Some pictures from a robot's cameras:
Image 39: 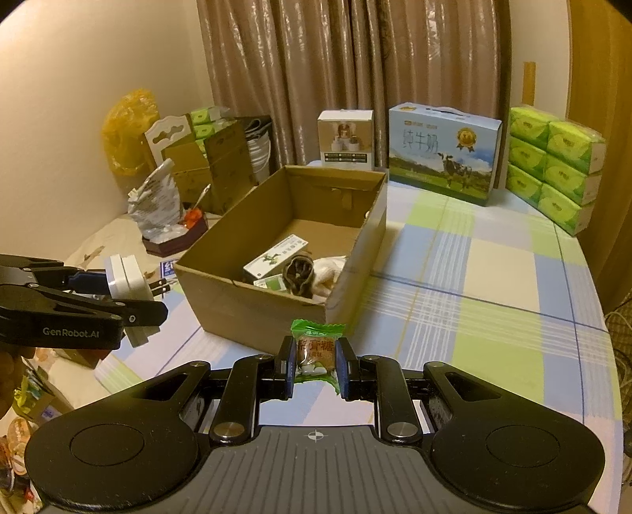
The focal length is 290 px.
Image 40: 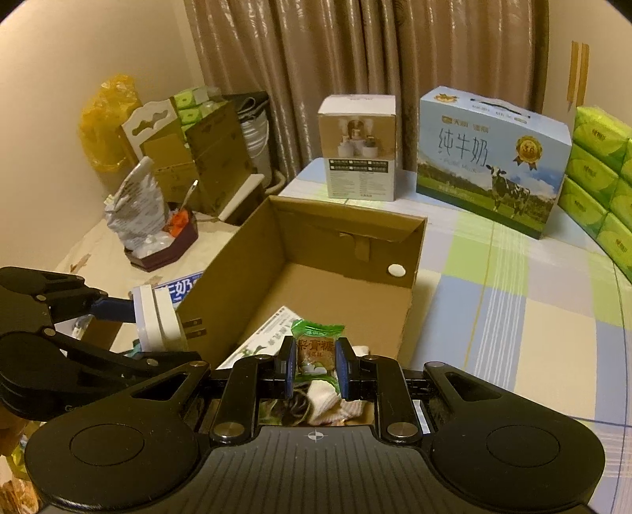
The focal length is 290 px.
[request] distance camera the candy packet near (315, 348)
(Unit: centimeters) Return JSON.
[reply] {"value_cm": 13.4}
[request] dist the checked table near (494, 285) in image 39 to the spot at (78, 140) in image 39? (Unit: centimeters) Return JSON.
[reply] {"value_cm": 183.5}
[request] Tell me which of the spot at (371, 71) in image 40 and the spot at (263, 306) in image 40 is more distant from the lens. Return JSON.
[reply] {"value": "spot at (371, 71) in image 40"}
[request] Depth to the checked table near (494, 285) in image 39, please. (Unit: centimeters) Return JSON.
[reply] {"value_cm": 44.4}
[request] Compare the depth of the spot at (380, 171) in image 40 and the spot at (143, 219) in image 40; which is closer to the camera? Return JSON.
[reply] {"value": "spot at (380, 171) in image 40"}
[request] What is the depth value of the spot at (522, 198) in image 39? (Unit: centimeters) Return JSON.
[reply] {"value_cm": 64.0}
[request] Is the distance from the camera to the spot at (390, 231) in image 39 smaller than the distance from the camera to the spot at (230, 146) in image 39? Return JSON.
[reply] {"value": true}
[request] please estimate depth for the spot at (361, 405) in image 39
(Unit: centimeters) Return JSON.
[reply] {"value_cm": 32.6}
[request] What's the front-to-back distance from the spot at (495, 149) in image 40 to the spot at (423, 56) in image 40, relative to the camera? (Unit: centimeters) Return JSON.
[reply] {"value_cm": 57.7}
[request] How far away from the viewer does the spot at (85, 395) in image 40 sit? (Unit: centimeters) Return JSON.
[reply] {"value_cm": 8.9}
